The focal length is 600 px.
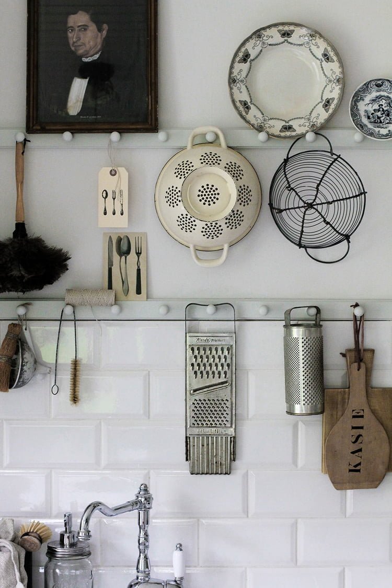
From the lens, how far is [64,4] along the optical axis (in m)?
1.62

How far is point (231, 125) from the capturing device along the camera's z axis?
5.38 ft

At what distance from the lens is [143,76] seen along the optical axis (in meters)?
1.61

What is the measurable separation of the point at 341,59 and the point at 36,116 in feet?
2.73

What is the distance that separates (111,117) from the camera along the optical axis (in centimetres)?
161

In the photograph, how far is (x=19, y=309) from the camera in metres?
1.60

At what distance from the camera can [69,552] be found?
4.81 feet

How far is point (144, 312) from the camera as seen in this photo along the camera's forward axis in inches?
63.9

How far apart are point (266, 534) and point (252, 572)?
0.11 m

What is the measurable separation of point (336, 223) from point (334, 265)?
115 mm

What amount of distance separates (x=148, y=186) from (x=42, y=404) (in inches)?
25.8

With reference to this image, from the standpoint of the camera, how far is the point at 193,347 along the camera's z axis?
1.60 metres

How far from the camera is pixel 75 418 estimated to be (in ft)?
5.34

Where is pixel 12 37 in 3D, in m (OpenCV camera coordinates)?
(-0.50, -0.70, 1.64)

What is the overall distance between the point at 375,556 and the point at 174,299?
34.6 inches

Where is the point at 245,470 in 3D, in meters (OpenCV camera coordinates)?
(0.13, 0.47, 1.62)

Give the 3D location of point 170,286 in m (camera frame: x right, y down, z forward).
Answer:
(-0.07, -0.02, 1.64)

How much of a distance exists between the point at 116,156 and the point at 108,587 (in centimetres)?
116
